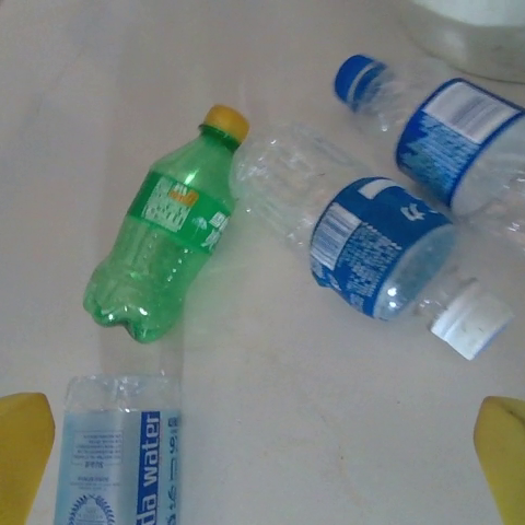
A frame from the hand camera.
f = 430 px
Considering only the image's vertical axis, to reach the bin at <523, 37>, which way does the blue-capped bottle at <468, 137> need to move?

up

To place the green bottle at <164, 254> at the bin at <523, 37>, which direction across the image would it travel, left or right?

right

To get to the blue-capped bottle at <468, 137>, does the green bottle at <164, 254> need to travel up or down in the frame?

up

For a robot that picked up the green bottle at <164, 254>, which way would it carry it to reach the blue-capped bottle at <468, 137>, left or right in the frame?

right

